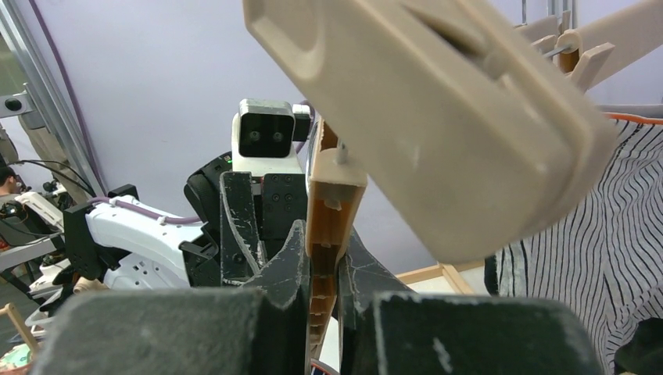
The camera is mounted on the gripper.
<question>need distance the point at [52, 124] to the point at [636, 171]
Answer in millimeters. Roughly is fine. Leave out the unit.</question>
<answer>874</answer>
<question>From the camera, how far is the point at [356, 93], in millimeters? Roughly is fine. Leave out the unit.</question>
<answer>69</answer>
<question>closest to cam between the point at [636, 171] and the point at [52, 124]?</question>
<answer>point at [636, 171]</answer>
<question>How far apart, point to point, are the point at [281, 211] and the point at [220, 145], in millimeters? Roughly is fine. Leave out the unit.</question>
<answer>527</answer>
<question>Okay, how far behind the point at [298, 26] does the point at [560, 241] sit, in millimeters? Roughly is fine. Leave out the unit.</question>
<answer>131</answer>
